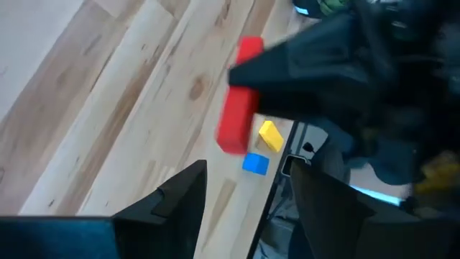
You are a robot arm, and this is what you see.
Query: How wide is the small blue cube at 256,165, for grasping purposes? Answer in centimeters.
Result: Close to 4.3 centimeters.
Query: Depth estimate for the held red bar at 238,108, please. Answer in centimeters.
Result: Roughly 14.1 centimeters.
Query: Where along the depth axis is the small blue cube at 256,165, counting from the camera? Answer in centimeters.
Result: Close to 38.8 centimeters.
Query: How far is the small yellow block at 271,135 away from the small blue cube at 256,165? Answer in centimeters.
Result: ~7.3 centimeters
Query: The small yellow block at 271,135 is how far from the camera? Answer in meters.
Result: The camera is 0.432 meters from the small yellow block at 271,135.
